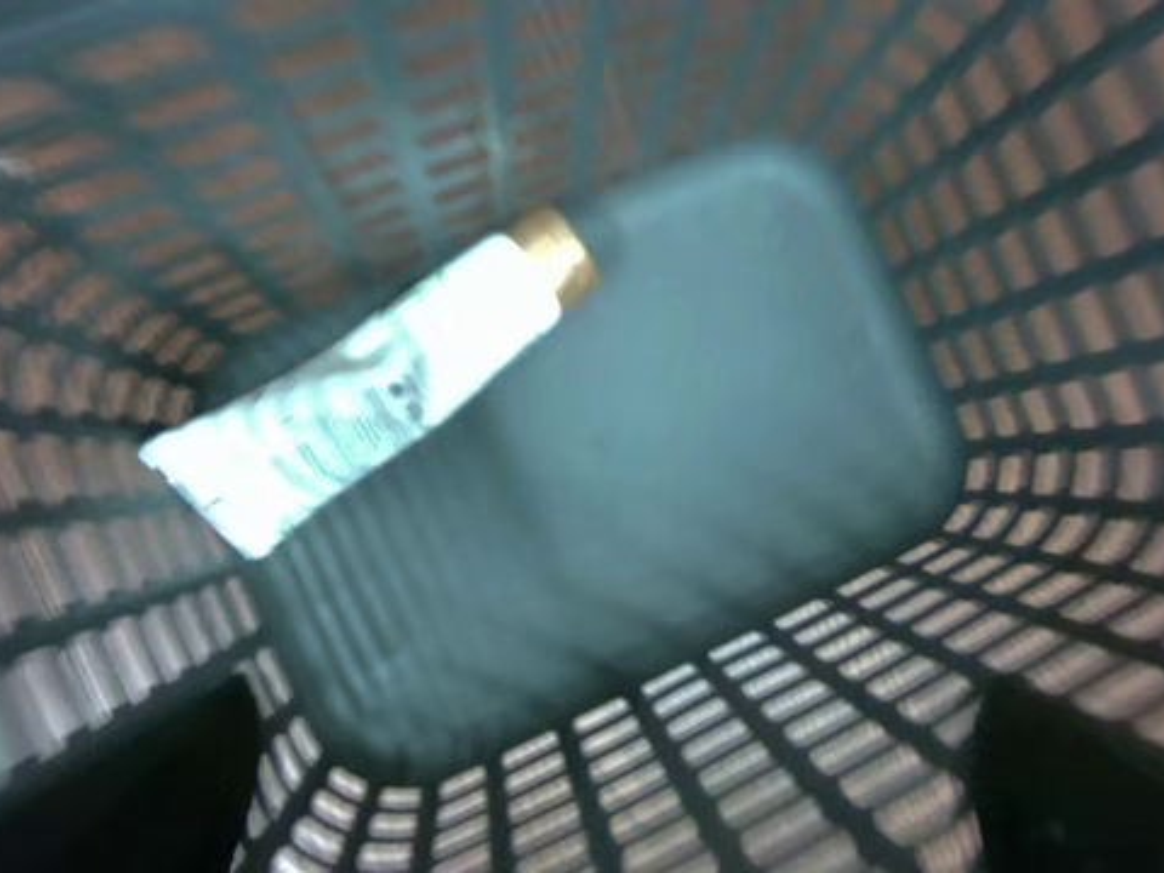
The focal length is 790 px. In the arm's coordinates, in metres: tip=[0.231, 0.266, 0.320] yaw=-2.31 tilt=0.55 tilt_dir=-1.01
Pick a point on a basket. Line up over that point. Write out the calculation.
Basket: pixel (149, 180)
Going straight down, the gripper lands at: (507, 547)
Offset right in the picture ≈ -0.114 m
Offset up in the picture ≈ 0.118 m
Picture right, in the arm's axes = (cos(yaw), sin(yaw)) = (cos(-2.31), sin(-2.31)) = (-0.674, -0.739)
Picture up, in the arm's axes = (-sin(yaw), cos(yaw)) = (0.739, -0.674)
Move = offset right × picture right + offset up × picture up = -0.114 × (-0.674, -0.739) + 0.118 × (0.739, -0.674) = (0.164, 0.005) m
Goal = tip + move = (0.231, 0.266) + (0.164, 0.005) = (0.395, 0.271) m
Length of the move = √(0.164² + 0.005²) = 0.164 m
Lined up to begin with (within 0.02 m)? 0.164 ≥ 0.02, so no
